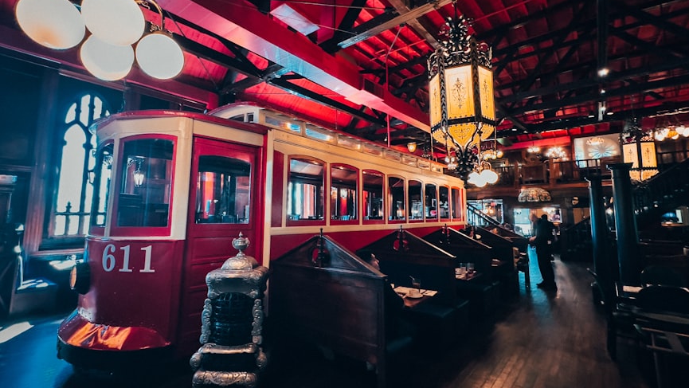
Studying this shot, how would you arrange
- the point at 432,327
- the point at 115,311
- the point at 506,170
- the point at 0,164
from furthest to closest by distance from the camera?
the point at 506,170 → the point at 0,164 → the point at 432,327 → the point at 115,311

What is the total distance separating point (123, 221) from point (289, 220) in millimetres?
2058

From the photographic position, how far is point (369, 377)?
3.19 meters

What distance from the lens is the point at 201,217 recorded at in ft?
12.9

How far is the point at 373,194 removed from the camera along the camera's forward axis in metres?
7.06

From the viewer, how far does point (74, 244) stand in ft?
18.8

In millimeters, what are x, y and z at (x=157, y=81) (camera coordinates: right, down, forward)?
(-4417, -2644, 6449)

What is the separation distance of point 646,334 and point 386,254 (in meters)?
3.09

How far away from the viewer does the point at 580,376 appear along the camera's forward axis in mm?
3274

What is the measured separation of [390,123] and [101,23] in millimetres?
9429

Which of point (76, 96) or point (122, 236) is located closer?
point (122, 236)

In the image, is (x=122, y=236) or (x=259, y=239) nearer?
(x=122, y=236)

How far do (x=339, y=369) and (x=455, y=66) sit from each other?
3.96m

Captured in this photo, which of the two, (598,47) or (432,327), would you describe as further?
(598,47)

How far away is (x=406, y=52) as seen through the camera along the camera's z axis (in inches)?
271

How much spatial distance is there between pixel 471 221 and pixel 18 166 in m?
15.2

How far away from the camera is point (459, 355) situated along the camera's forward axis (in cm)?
376

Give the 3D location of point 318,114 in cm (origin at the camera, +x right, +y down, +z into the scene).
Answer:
(-95, -281, 990)

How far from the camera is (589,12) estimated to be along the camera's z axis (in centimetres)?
588

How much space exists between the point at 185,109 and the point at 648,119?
766 inches

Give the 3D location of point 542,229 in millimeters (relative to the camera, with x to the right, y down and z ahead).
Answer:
(4993, 887, 7380)

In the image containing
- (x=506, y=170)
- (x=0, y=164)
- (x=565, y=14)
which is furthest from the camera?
(x=506, y=170)

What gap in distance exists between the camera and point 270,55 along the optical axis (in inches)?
167
